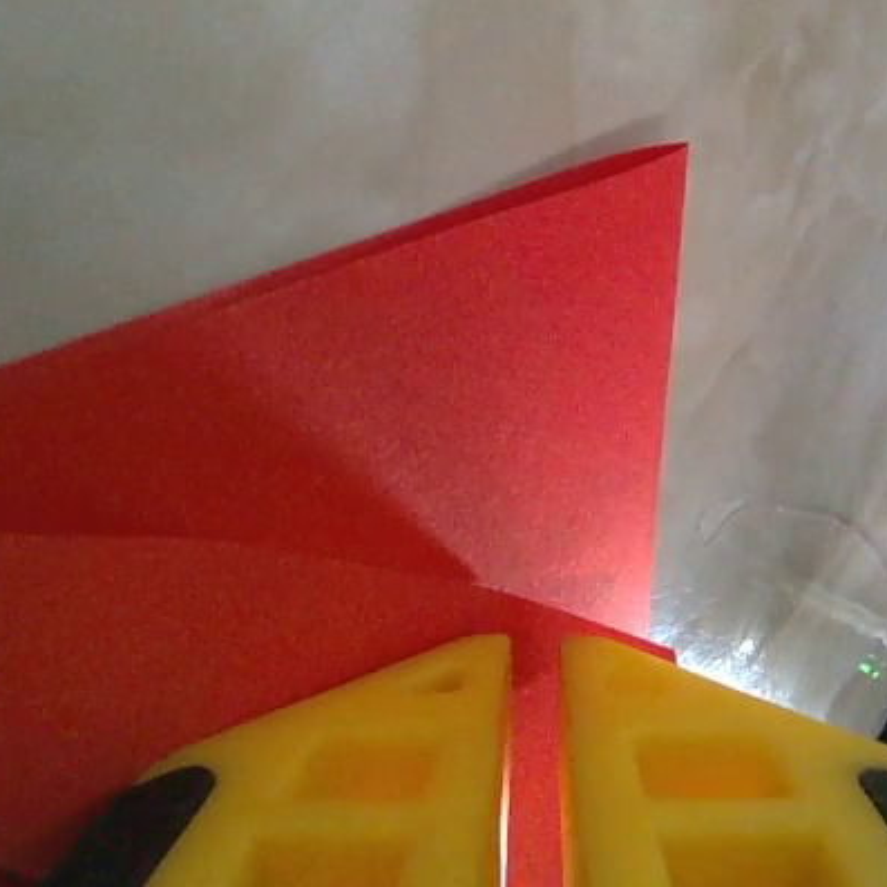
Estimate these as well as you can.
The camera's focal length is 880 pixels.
| the red paper @ <432, 396> above/below tool axis (wrist cam) (inches; positive means down) | -1.4 |
| the red paper @ <432, 396> offset left or right (inches; count right as positive) | -0.4 |
